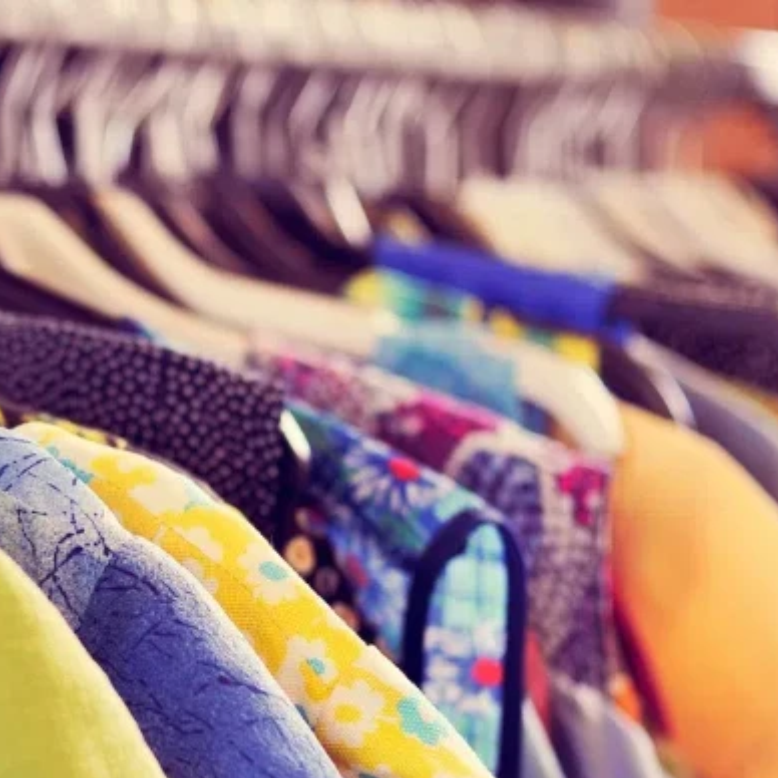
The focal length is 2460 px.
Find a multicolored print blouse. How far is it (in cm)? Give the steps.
Location: (500, 478)
Endpoints: (259, 341), (616, 654)
Apparent size = √((616 - 259)² + (654 - 341)²) = 475 px
Actual size ≈ 23.5 cm
Distance from the camera = focal length · actual size / apparent size = 2460 · 23.5 / 475 = 121.7 cm
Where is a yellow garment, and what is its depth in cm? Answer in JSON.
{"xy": [744, 632], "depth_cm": 126.5}
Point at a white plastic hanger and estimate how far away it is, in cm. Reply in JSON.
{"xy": [65, 245], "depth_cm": 136.8}
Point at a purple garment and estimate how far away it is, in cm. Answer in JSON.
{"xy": [105, 392], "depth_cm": 115.1}
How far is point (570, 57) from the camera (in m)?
1.81
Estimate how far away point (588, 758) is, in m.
1.20
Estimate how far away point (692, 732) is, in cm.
127.9
